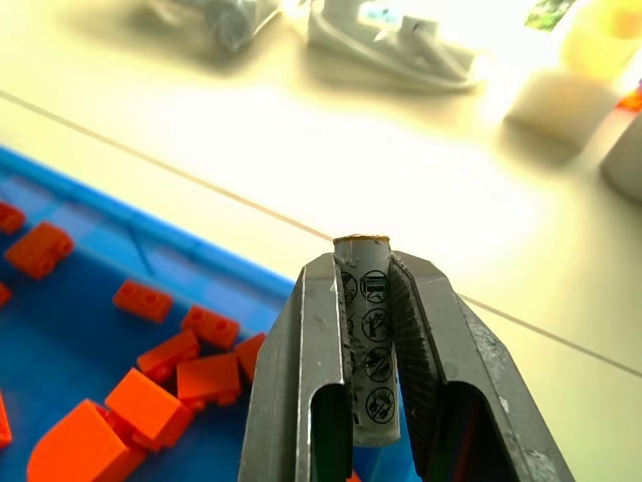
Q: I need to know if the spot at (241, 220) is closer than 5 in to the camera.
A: No
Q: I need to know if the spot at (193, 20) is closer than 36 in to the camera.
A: Yes
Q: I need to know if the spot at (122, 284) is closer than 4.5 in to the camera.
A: No
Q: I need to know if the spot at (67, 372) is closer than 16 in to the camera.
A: Yes
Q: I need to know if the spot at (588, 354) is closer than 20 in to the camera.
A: Yes
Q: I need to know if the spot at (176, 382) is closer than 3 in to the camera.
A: No
